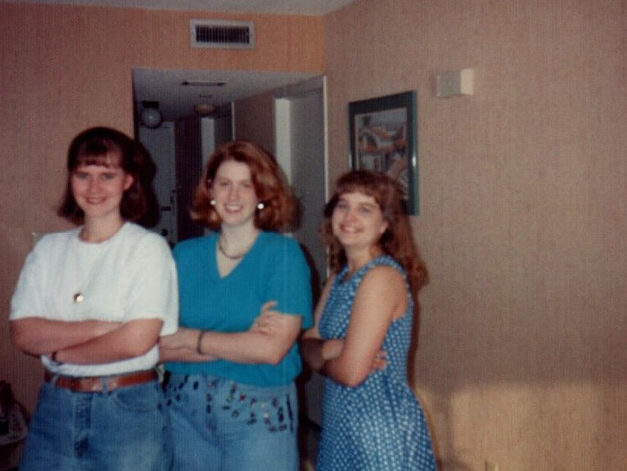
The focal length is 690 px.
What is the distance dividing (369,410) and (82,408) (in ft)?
2.36

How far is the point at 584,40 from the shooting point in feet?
7.63

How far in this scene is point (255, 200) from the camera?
6.00 ft

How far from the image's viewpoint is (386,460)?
5.87 feet

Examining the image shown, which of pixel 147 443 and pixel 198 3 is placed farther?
pixel 198 3

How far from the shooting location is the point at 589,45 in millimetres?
2311

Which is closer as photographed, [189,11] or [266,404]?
[266,404]

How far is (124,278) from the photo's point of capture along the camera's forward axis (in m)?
1.65

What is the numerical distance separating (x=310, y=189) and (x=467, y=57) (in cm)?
180

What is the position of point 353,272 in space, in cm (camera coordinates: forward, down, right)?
(193, 10, 11)

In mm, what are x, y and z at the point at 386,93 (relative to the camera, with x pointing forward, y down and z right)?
(3534, -729, 374)

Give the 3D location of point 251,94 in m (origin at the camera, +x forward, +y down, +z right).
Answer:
(5.08, -1.04, -0.46)

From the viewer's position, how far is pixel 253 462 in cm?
166

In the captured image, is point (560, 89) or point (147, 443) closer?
point (147, 443)

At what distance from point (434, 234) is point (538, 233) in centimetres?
69

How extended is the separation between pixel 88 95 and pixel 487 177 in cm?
217

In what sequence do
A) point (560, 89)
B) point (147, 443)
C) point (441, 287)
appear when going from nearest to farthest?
1. point (147, 443)
2. point (560, 89)
3. point (441, 287)

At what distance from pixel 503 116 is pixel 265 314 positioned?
1475 mm

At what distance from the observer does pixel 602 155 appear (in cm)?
229

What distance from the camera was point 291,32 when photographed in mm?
4091

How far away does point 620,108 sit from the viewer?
222 centimetres

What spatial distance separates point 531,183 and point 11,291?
2.63 m

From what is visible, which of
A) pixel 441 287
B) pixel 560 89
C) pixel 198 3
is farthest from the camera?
pixel 198 3
